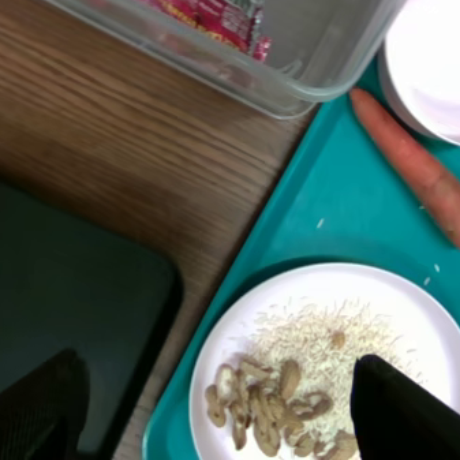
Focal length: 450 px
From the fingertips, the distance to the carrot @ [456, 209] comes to 23 cm.
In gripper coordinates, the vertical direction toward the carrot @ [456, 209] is down.
